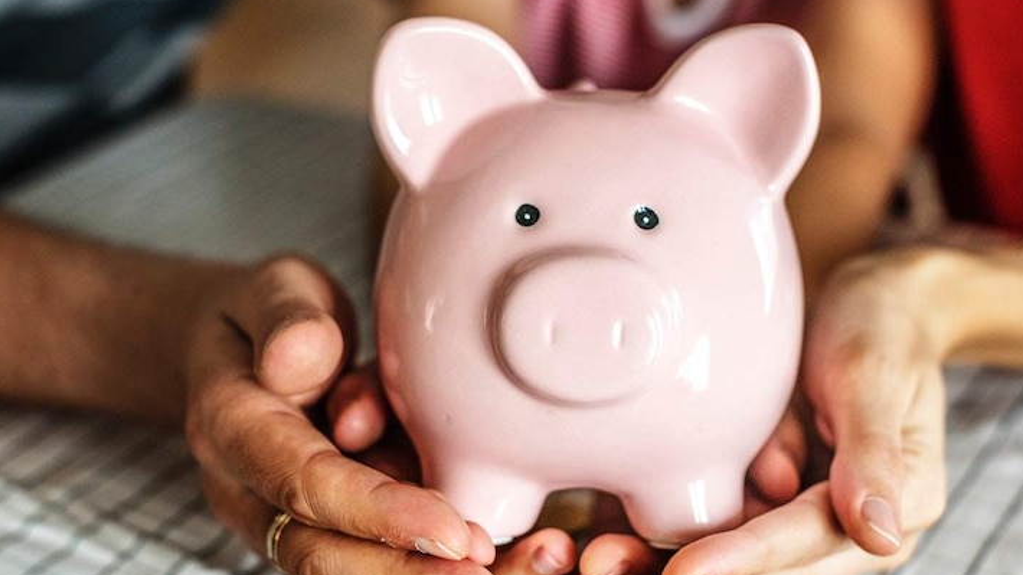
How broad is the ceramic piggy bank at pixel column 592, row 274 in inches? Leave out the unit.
5.3
